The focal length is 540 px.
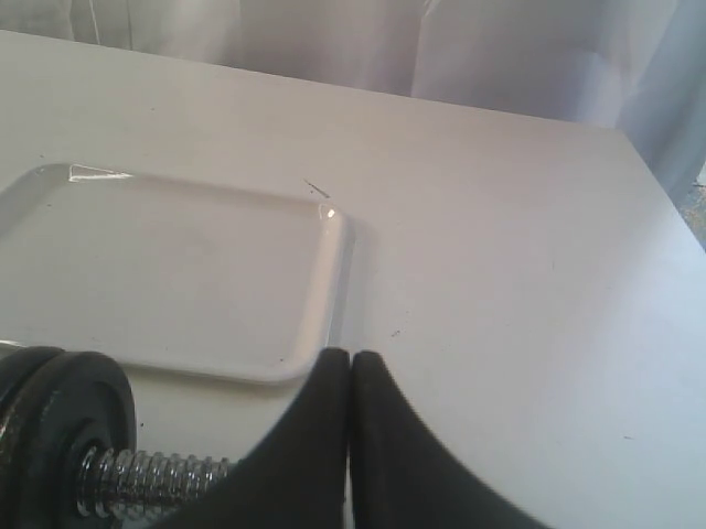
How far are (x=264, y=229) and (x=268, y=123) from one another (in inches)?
7.10

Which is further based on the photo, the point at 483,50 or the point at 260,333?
the point at 483,50

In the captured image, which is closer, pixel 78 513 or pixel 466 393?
pixel 78 513

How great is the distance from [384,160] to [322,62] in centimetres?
21.3

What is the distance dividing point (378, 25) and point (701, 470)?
0.520 m

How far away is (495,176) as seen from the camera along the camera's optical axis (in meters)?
0.500

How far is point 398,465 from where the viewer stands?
0.071 m

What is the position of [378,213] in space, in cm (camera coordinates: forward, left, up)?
(43.6, -2.2, 2.3)

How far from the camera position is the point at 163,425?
10.55 inches

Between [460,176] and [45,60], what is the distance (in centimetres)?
48.7

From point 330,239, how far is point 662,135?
1.488ft

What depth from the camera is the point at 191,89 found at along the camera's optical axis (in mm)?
595

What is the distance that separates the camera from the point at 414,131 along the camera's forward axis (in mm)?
561

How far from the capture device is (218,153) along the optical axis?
0.492 metres

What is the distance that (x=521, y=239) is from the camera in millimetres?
424

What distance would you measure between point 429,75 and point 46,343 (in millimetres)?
497

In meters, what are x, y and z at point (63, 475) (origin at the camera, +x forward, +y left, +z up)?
(0.169, 0.089, -0.072)

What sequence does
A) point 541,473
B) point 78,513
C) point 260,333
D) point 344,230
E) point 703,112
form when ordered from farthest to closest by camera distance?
point 703,112 → point 344,230 → point 260,333 → point 541,473 → point 78,513

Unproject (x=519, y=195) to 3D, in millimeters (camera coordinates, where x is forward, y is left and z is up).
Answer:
(477, -146, 40)

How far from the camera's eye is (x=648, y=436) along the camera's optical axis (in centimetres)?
28.8

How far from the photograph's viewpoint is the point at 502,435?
28.1 cm

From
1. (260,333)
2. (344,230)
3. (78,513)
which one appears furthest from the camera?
(344,230)

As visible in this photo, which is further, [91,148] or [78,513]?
[91,148]
